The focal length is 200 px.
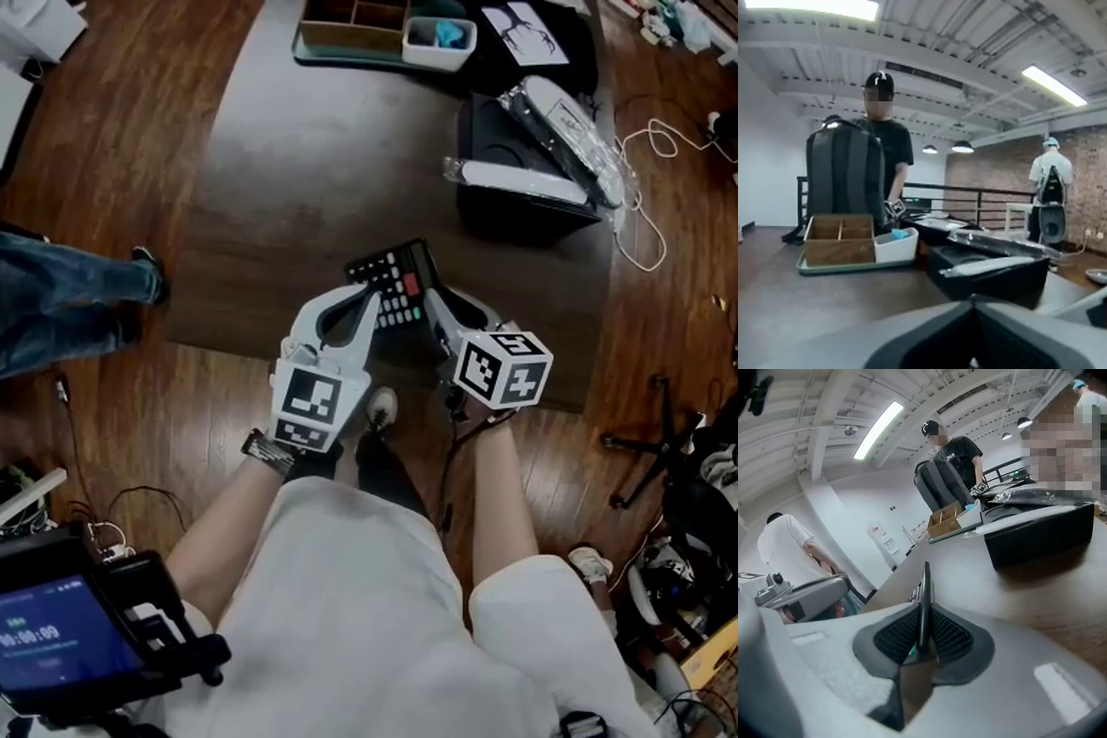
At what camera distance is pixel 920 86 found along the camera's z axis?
3.182m

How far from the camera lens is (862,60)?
302.2cm

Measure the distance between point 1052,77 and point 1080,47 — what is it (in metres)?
0.679

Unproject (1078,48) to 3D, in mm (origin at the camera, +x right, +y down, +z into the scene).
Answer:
(1836, -1824, 1742)

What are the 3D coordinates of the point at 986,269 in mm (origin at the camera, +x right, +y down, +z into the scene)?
(120, 164, 337)

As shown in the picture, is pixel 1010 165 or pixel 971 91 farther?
pixel 1010 165

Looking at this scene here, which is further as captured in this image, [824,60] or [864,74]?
[864,74]

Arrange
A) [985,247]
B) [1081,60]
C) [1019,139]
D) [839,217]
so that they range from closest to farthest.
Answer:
[985,247] < [839,217] < [1081,60] < [1019,139]

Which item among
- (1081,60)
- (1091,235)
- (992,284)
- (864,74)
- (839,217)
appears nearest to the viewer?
(992,284)

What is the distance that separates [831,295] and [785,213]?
5.107m

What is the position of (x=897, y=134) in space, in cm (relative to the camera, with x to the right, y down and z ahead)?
(-14.9, -28.8, 114.3)

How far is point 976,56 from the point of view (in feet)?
8.446

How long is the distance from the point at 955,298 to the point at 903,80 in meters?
3.334

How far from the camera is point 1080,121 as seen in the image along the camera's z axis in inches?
111.66

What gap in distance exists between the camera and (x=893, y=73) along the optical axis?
2.884m

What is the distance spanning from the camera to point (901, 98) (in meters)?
4.127

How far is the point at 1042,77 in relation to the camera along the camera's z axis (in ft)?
6.119

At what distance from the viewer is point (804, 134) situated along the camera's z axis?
16.268 feet

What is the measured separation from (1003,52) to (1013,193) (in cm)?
236.3

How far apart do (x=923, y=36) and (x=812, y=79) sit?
8.263 feet

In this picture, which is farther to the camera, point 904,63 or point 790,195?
point 790,195

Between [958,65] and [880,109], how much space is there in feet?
7.393

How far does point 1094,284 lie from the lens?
149.7cm
